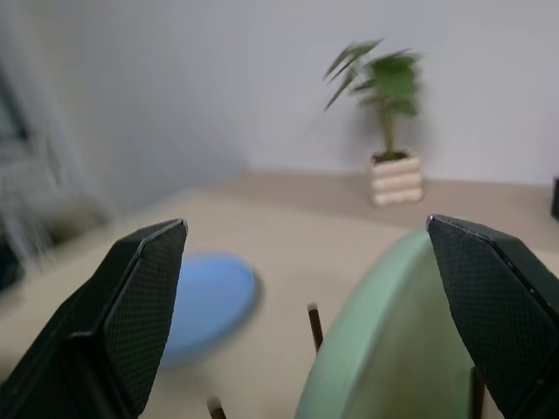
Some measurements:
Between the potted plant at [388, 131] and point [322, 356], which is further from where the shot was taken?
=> The potted plant at [388, 131].
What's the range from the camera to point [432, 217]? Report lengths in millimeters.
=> About 100 millimetres.
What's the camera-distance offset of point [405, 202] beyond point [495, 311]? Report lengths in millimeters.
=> About 540 millimetres.
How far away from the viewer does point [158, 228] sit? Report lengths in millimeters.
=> About 91 millimetres.
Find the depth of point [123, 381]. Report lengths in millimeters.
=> About 62 millimetres.
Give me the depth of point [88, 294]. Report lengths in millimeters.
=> About 62 millimetres.
